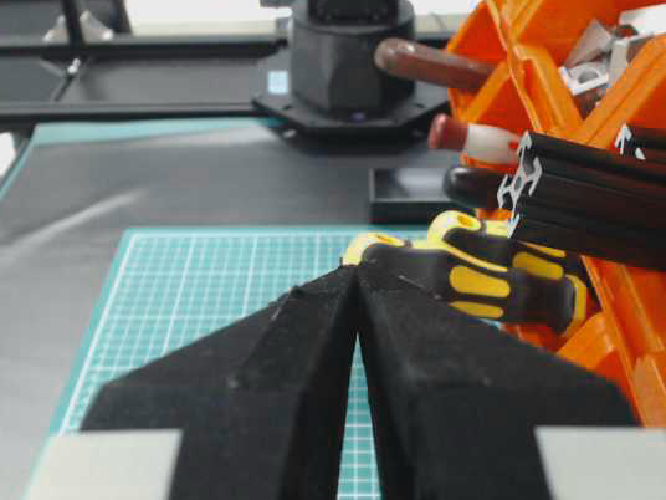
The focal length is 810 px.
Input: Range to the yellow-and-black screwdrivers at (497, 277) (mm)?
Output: 309
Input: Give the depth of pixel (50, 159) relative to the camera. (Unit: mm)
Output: 636
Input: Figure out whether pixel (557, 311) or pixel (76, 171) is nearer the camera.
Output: pixel (557, 311)
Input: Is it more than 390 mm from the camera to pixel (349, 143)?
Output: yes
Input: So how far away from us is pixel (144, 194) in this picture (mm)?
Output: 593
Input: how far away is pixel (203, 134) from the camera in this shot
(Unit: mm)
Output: 654
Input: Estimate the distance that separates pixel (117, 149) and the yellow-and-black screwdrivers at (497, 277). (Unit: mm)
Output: 417
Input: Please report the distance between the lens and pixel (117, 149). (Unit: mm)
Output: 643
